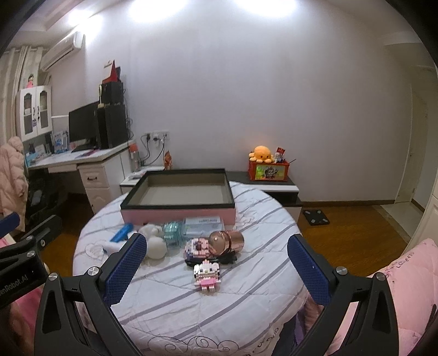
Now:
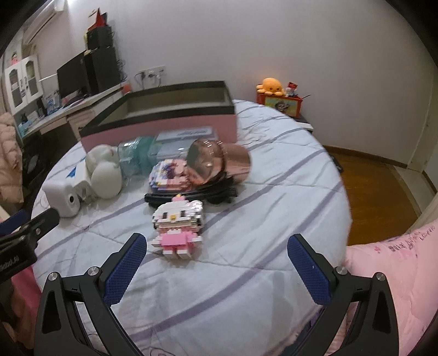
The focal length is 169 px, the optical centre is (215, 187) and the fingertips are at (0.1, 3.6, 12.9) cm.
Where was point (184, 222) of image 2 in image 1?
[212, 273]
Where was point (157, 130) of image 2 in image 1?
[184, 216]
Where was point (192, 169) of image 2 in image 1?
[212, 246]
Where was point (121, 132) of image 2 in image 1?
[156, 214]
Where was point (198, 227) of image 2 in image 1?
[218, 276]
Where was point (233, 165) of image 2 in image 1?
[234, 243]
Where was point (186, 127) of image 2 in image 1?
[203, 216]
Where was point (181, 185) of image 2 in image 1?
[206, 254]
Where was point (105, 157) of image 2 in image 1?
[154, 233]
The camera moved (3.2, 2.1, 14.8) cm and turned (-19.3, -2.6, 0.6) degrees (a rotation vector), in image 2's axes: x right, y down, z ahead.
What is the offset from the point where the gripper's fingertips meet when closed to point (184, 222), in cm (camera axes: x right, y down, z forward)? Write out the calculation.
Same point in image 1: (212, 273)
Lens distortion: small
With the camera's turn undone = (212, 273) rotated by (19.3, 2.6, -0.6) degrees = (220, 210)
Shift in x = 220 - 184 = 36 px
Pixels from centre = 220 - 215 = 5 px
Depth = (focal length * move right - pixels from centre * move ahead) / shift = (169 * 3.2 - 5 * 14.8) / 36 = (540.8 - 74) / 36 = 466.8 / 36 = 13.0 cm
Right of the camera = (x - centre x) * depth / focal length = (184 - 215) * 13.0 / 169 = -2.4 cm
Down from the camera = (y - centre y) * depth / focal length = (222 - 187) * 13.0 / 169 = 2.7 cm
From the fingertips = (right, down, depth) - fingertips = (-2.4, 2.7, 13.0) - (0.1, 3.6, 12.9) = (-2.5, -0.9, 0.1) cm
Between the fingers? maybe
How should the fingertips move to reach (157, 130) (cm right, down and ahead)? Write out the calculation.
Same point in image 1: (184, 216)
Lens distortion: too large to triangulate
Depth by eye: about 23.1 cm
Right of the camera: about -8.6 cm
Down from the camera: about -8.6 cm
From the fingertips = (right, down, depth) - fingertips = (-8.6, -8.6, 23.1) - (0.1, 3.6, 12.9) = (-8.7, -12.2, 10.2) cm
Between the fingers? no
